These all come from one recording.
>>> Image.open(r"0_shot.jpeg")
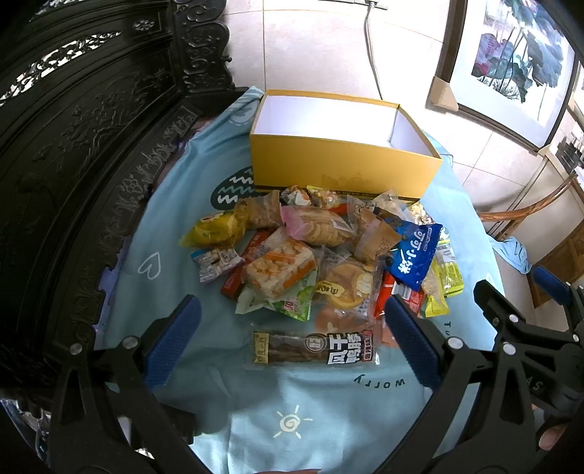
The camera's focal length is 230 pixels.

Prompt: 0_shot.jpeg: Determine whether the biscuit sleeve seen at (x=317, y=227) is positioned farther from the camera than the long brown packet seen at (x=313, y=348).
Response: yes

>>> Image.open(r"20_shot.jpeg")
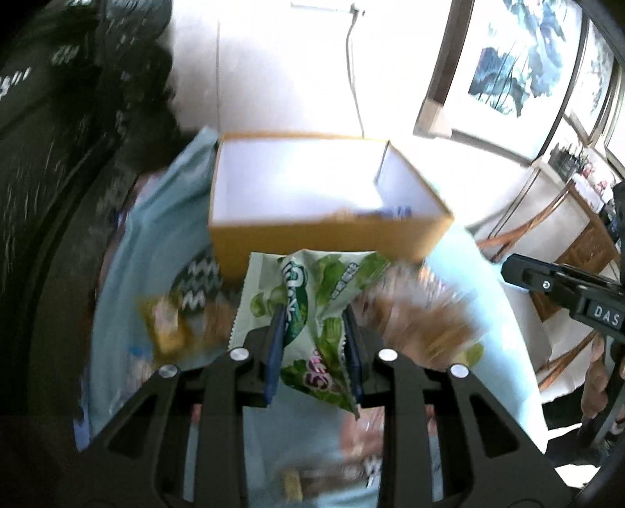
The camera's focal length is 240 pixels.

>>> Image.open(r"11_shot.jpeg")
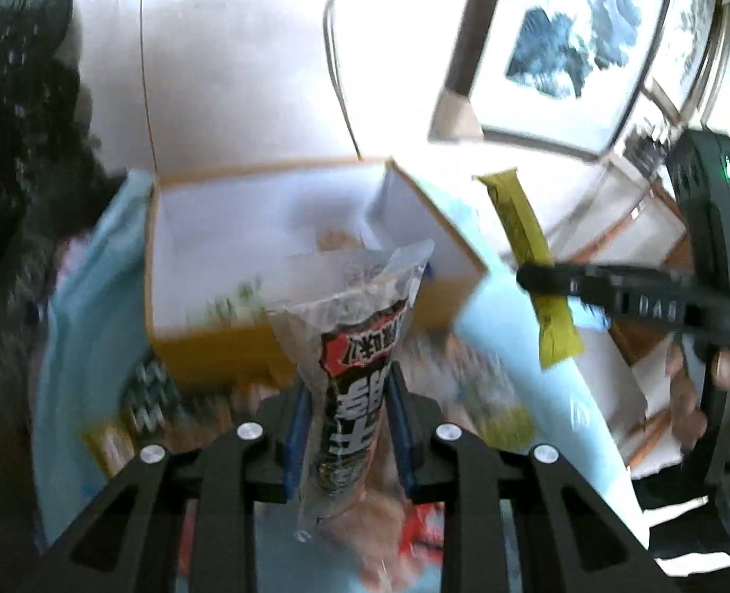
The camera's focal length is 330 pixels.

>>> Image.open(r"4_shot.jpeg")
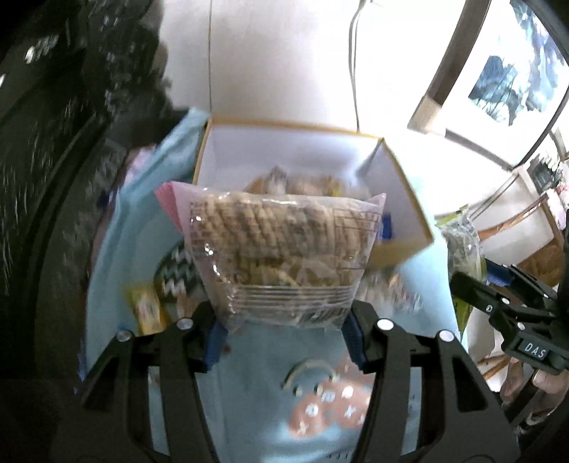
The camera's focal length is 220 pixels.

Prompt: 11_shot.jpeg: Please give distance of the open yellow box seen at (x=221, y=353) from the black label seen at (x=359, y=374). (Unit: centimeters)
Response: They're about 19 cm apart.

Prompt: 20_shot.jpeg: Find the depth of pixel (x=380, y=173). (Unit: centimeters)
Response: 49 cm, roughly.

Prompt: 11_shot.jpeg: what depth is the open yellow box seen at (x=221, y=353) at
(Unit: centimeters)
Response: I'd say 25 cm.

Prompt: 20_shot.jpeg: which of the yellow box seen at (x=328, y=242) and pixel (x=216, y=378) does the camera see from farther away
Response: The yellow box seen at (x=328, y=242), by depth.

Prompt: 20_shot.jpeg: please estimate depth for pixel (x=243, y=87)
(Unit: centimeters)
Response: Estimated at 39 cm.

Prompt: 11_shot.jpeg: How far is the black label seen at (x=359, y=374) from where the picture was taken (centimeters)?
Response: 9 cm or so.

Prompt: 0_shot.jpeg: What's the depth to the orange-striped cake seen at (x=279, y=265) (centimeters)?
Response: I'd say 26 cm.

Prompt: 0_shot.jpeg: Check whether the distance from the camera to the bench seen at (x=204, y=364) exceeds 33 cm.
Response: no

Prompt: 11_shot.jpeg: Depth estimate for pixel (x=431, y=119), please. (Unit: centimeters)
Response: 52 cm.

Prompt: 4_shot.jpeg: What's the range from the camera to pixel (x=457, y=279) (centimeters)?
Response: Roughly 12 cm.

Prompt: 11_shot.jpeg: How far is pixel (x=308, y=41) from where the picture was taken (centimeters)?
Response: 34 cm, roughly.

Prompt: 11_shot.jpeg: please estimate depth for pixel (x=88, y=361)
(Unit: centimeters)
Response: 28 cm, roughly.

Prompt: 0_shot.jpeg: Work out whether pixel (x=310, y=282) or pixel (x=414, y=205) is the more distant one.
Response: Pixel (x=414, y=205) lies farther out.

